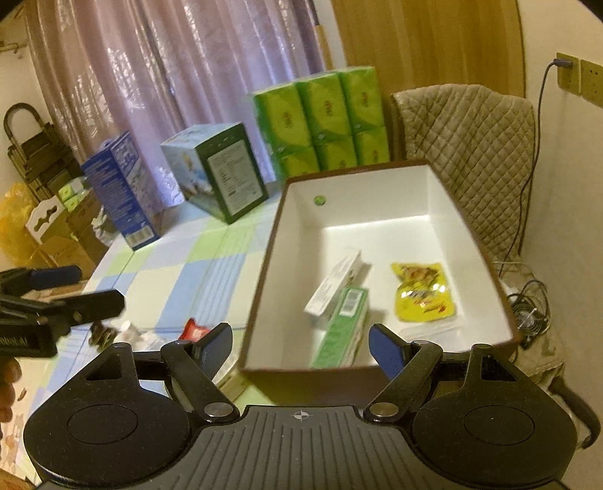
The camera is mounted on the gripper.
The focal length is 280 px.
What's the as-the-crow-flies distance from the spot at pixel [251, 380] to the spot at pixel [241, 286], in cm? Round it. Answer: It comes to 26 cm.
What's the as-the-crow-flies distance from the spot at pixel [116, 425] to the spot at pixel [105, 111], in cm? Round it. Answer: It comes to 197 cm.
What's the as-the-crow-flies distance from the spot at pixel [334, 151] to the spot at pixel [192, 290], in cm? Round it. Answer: It comes to 39 cm.
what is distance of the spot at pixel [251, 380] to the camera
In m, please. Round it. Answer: Approximately 0.24 m.
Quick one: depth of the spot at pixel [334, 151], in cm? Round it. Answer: Its depth is about 54 cm.
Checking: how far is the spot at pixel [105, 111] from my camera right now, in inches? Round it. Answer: 50 in.
